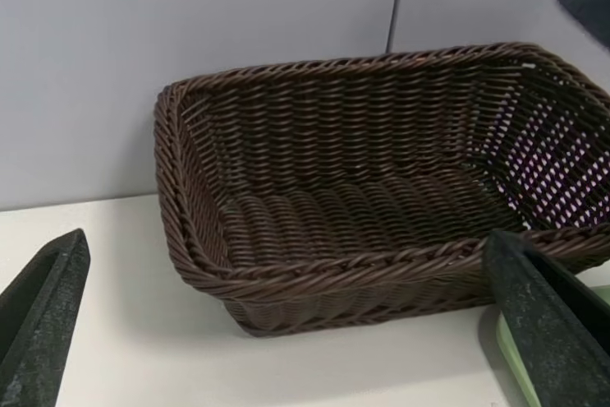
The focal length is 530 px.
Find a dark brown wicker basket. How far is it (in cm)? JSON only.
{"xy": [415, 190], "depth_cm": 43.2}
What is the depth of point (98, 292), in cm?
38.9
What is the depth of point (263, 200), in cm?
43.2
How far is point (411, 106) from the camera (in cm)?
40.8
